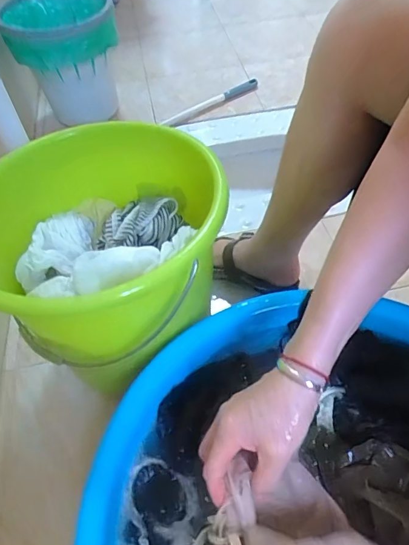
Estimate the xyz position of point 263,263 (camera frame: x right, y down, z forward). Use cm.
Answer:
(9.7, -1.6, 68.4)

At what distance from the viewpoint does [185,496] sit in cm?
44.6

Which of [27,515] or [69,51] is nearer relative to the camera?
[27,515]

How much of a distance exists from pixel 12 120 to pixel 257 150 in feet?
1.955

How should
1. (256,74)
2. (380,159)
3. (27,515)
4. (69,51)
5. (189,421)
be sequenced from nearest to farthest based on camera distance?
(380,159) → (189,421) → (27,515) → (69,51) → (256,74)

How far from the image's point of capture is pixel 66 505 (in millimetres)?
564

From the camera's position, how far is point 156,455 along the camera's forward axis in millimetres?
471

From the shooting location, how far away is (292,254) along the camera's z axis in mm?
671

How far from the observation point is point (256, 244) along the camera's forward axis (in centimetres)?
65.4

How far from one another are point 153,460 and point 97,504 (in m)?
0.067

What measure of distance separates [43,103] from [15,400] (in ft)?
2.922

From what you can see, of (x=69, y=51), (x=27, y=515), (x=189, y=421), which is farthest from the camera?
(x=69, y=51)

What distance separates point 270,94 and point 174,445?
1013mm

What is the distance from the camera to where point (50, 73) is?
951mm

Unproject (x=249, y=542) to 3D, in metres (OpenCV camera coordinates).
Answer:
(0.037, 0.219, 0.348)

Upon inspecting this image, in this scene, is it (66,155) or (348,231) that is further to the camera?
(66,155)

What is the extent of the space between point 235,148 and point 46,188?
59.7 centimetres

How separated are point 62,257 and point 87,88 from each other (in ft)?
2.053

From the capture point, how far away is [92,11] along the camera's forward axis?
3.393ft

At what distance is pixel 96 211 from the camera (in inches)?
24.96

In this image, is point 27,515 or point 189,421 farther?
point 27,515

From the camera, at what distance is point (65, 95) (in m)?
1.025

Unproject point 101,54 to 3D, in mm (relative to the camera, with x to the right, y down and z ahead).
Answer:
(-247, -523, 995)
